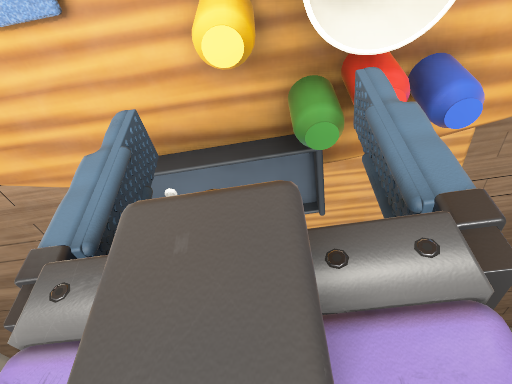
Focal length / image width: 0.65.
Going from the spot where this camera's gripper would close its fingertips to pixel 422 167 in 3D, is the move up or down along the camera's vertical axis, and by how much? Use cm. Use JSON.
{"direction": "down", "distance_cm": 2.7}

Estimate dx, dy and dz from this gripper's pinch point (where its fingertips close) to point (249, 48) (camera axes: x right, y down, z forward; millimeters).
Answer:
(-1, -63, 76)

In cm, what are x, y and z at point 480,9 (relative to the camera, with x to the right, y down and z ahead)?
(17.8, -14.5, 26.9)

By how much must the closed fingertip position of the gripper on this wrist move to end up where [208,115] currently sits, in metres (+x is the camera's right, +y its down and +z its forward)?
(-0.043, -0.040, 0.176)

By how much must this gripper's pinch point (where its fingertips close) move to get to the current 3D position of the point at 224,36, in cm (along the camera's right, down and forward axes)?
(-1.7, -6.5, 6.3)

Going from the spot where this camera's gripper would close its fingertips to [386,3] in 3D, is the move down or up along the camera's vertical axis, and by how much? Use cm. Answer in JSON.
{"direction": "up", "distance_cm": 8.9}

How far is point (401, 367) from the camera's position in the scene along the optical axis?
0.053 meters

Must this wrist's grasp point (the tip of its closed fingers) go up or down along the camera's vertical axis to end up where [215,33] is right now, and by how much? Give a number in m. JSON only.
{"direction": "up", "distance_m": 0.067}

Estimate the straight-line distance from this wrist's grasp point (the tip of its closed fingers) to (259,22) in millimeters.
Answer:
154

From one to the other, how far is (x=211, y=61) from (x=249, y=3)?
0.060 m

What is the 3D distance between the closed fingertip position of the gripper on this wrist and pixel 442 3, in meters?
0.125

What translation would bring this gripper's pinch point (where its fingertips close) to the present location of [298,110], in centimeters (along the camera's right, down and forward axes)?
(3.9, -3.3, 12.6)

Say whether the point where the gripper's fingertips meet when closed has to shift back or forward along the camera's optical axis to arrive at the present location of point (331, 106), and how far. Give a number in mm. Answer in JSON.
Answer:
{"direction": "forward", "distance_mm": 117}

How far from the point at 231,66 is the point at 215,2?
0.131 ft

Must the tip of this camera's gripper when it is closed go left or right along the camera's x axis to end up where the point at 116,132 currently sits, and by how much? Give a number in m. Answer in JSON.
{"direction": "left", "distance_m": 0.053}

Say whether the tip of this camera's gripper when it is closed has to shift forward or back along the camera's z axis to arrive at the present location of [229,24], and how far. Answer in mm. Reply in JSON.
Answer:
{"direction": "forward", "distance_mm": 60}

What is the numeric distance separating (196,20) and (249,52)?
0.040 metres

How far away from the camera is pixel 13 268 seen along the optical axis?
75.38 inches

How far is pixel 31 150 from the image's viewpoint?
35.4 centimetres

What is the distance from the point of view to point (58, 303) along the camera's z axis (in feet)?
0.241
